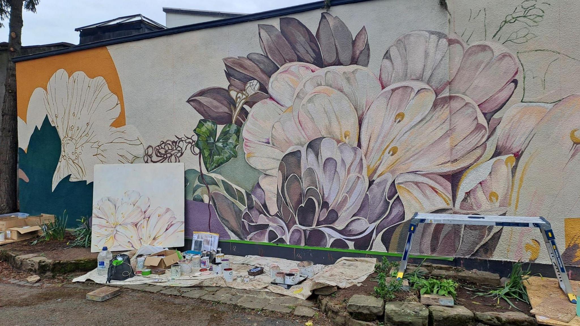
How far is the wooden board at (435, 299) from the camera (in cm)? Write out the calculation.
Endpoints: (420, 299), (453, 301)
Real span ≈ 32.3 cm
Span in the image = √((453 - 420)² + (301 - 299)²) = 33 px
Focal length ≈ 360 px
Distance from the camera = focal length × real span / span in the image = 360 × 32.3 / 33 = 352.4 cm
